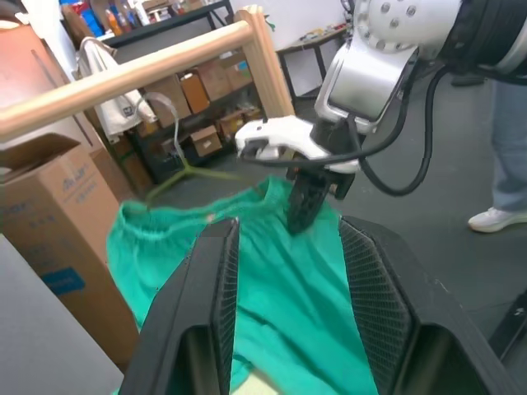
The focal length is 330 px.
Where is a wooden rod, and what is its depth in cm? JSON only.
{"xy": [20, 118], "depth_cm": 27.8}
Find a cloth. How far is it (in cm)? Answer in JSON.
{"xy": [286, 296], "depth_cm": 31.9}
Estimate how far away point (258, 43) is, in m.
0.355
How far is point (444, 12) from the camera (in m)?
0.220
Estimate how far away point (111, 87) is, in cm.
30.8
